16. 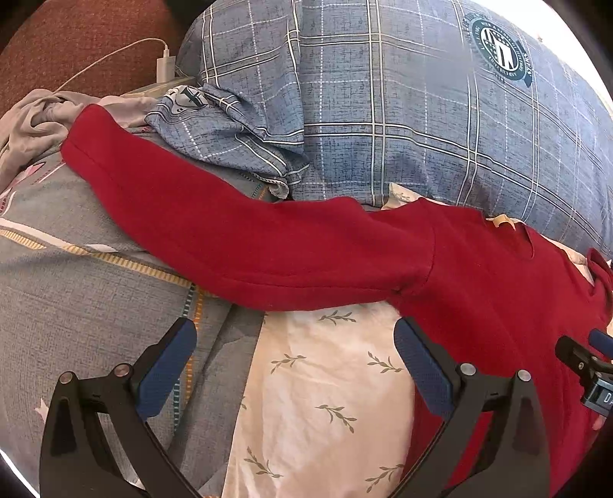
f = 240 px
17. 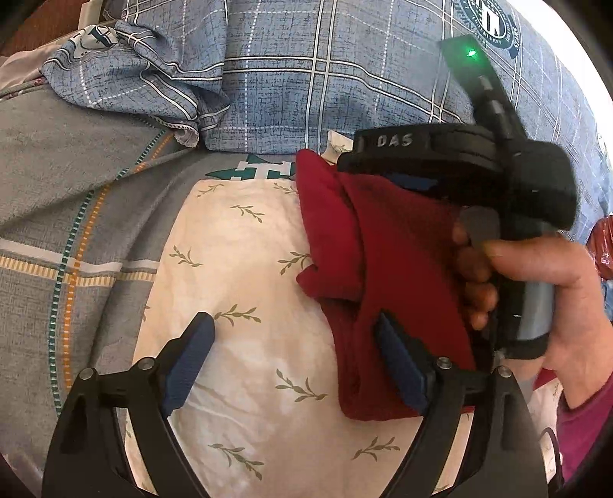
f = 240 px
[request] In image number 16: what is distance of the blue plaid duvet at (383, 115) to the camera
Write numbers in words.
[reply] twenty-six centimetres
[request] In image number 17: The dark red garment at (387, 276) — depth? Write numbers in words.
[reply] twelve centimetres
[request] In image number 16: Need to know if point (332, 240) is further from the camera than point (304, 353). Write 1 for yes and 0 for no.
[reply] 1
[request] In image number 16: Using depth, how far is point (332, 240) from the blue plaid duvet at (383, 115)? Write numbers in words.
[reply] twenty centimetres
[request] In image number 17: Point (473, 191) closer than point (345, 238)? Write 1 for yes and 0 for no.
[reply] 1
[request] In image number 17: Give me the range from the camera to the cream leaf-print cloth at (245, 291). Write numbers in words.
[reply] thirteen centimetres
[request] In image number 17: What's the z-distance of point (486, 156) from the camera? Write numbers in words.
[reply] six centimetres
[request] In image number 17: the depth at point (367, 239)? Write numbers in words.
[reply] thirteen centimetres
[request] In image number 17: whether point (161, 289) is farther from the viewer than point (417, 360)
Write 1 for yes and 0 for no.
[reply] 1
